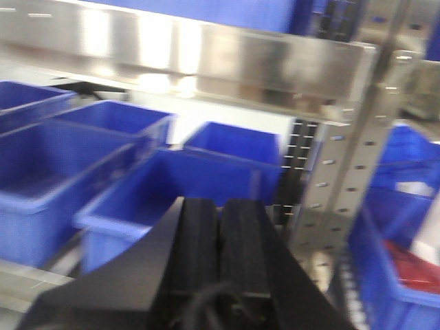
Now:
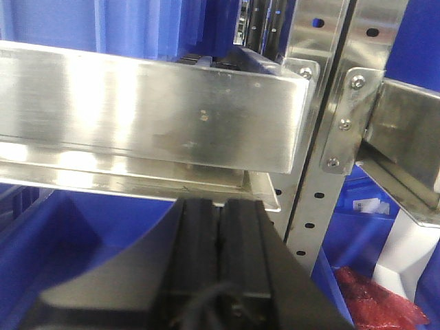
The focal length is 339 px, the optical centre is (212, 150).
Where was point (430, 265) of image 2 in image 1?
out of view
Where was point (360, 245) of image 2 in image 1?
[402, 222]
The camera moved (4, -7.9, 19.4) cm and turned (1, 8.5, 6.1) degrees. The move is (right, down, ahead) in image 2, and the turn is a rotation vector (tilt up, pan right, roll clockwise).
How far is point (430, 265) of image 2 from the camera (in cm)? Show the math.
Match in image 1: out of view, so can't triangulate
Depth: about 91.0 cm
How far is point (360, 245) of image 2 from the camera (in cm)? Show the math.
Match in image 1: (402, 222)
Lens distortion: small
With the camera's turn undone = (402, 222) rotated by (-1, -8.5, -6.1) degrees = (347, 206)
Disparity in y = 206 - 245 = -39 px
Pixels from centre = 206 - 150 = 56 px
Depth = (focal length * move down - pixels from centre * move ahead) / disparity = (339 * (-7.9) - 56 * 19.4) / (-39) = (-2678.1 - 1086.4) / (-39) = -3764.5 / (-39) = 96.5 cm
